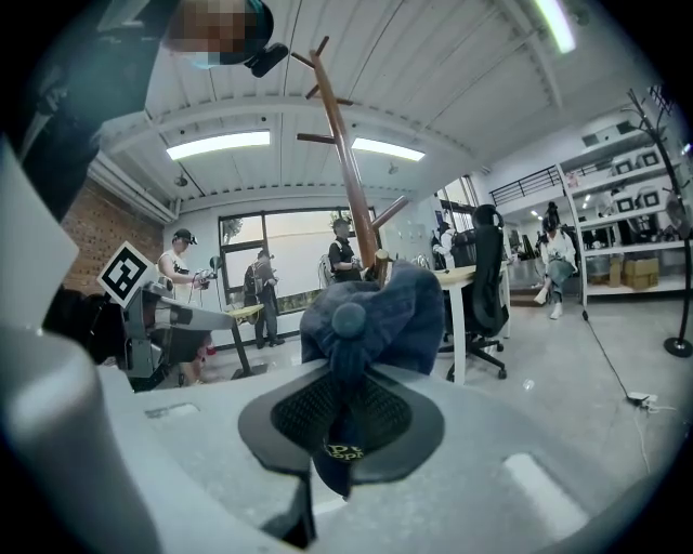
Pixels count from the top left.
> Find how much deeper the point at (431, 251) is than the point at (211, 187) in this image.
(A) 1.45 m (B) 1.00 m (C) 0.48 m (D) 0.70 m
A
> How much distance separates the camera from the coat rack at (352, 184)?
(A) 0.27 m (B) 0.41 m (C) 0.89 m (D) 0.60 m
A
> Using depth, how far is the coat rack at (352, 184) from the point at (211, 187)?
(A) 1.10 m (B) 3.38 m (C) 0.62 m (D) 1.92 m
B
